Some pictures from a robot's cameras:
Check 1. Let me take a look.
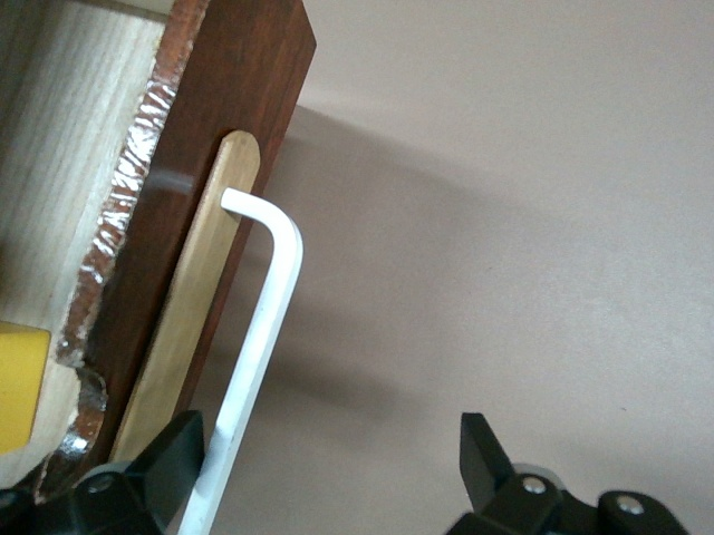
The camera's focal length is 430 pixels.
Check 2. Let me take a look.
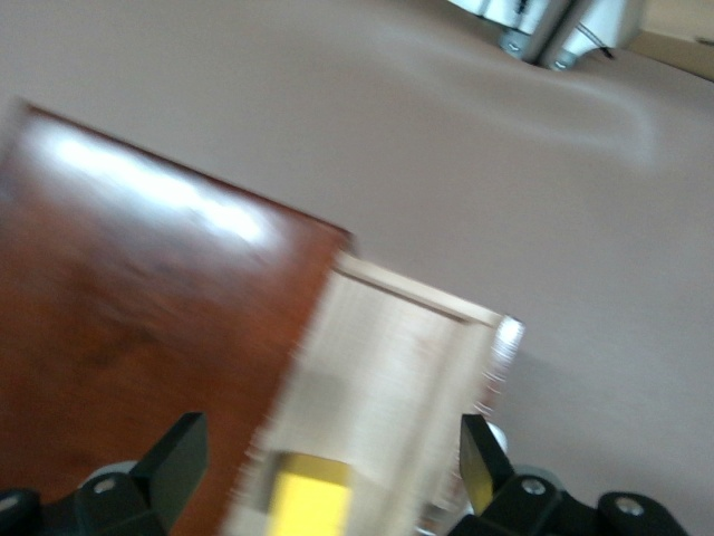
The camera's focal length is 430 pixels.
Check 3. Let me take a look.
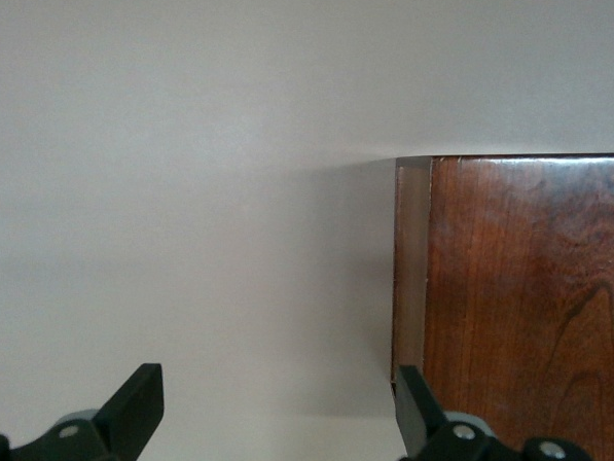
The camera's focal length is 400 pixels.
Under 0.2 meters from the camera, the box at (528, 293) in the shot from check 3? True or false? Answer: false
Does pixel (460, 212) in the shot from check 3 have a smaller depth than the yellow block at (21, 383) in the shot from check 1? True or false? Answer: false
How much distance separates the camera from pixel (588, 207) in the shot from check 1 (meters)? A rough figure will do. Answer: approx. 0.27 meters
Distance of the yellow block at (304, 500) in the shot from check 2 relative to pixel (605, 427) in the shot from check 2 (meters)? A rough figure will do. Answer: approx. 0.34 meters
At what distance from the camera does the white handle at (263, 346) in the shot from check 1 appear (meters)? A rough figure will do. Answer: approx. 0.14 meters
